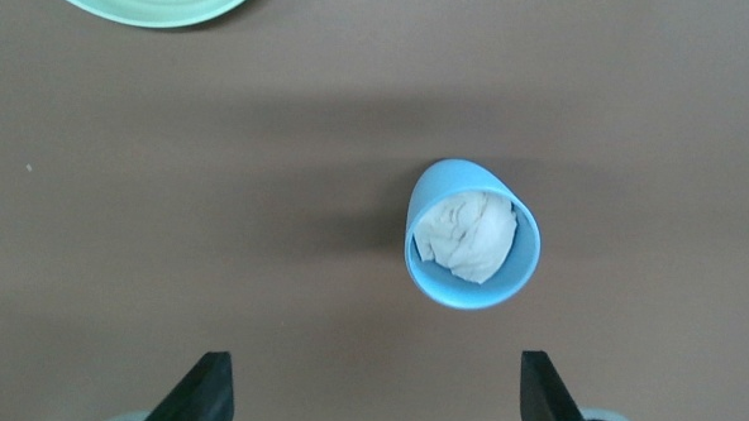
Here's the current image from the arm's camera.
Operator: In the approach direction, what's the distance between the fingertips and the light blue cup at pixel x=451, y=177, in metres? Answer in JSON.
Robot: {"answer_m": 0.16}
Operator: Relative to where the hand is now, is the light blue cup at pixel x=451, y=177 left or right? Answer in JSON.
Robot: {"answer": "right"}
